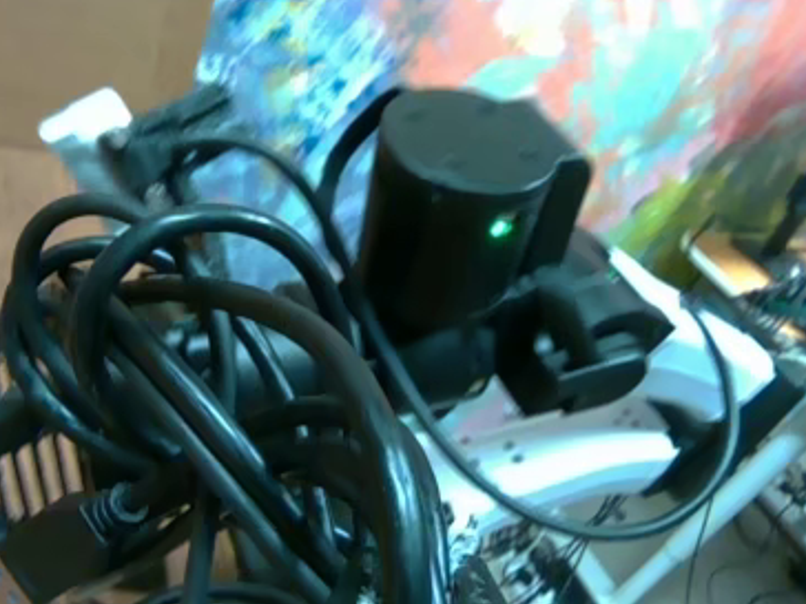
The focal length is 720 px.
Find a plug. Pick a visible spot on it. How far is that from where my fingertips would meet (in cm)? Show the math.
Where the fingertips would meet: at (426, 585), depth ~ 9.5 cm
Plug: at (60, 547), depth ~ 18.1 cm
Ahead = object depth - fingertip depth = 18.1 - 9.5 = 8.6 cm
Right of the fingertips ~ -9.4 cm
Down from the fingertips ~ 2.1 cm
Distance = sqrt(ahead**2 + right**2 + down**2) = sqrt(8.6**2 + (-9.4)**2 + 2.1**2) = 12.9 cm
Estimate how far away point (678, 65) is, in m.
1.073
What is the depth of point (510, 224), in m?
0.222
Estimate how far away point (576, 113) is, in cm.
105.8
